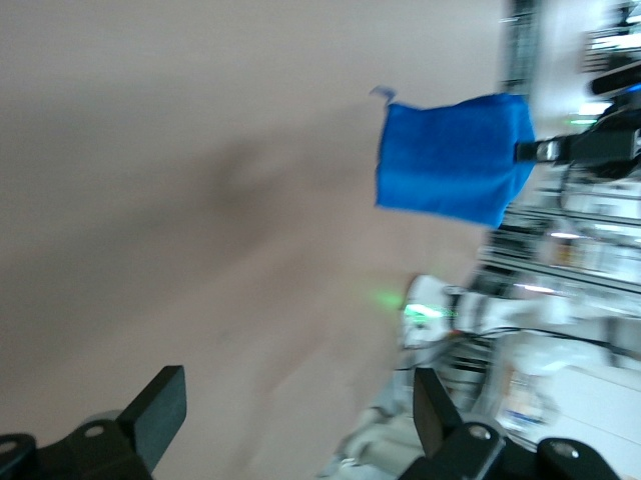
Prompt: The blue cloth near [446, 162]: how do the jaws need to move on all three axes to get there?
Response: In the tool frame, the blue cloth is offset from the fingertips by 5.5 inches right, 5.0 inches up and 10.1 inches forward.

